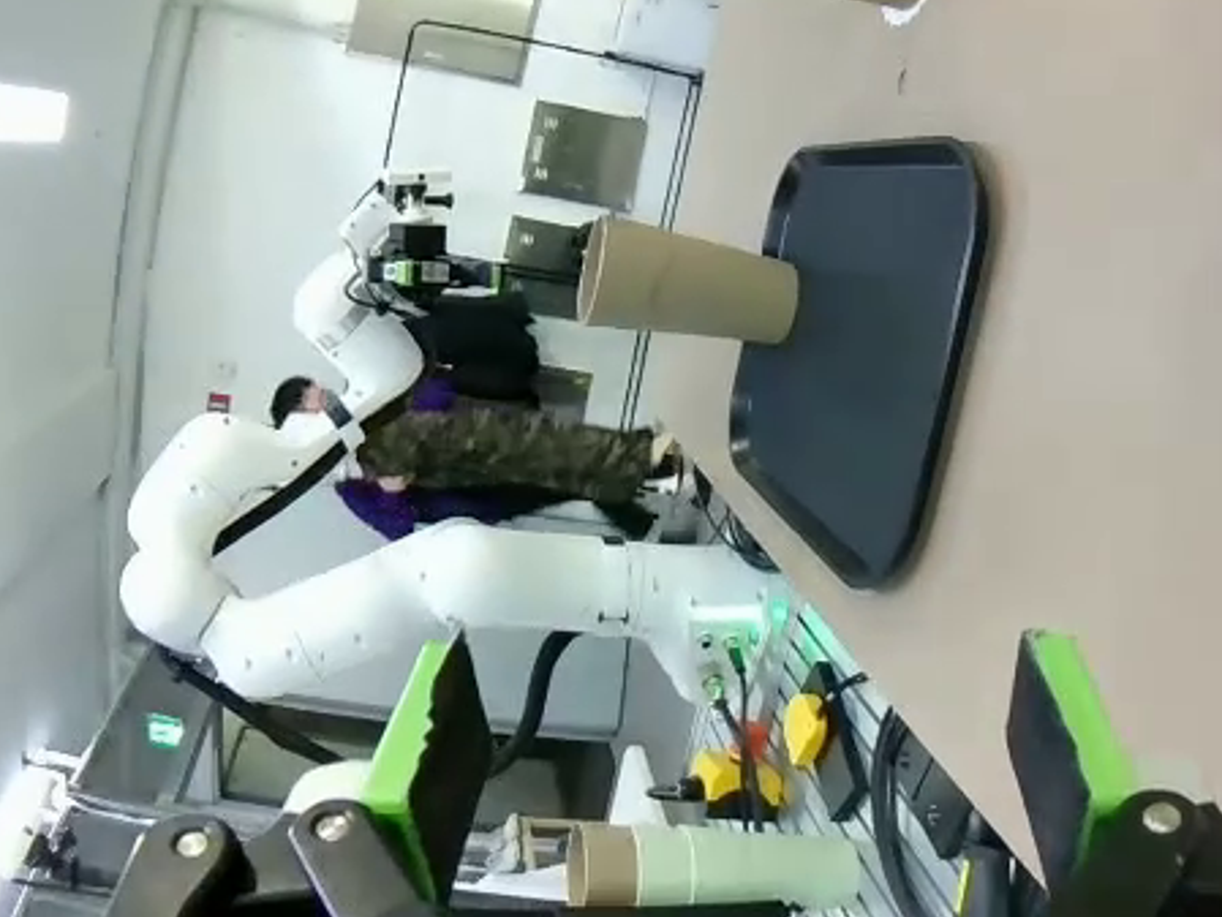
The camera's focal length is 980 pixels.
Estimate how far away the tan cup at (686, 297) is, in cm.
73.2
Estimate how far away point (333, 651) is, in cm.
95.2
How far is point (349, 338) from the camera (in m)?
1.108
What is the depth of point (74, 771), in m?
3.178
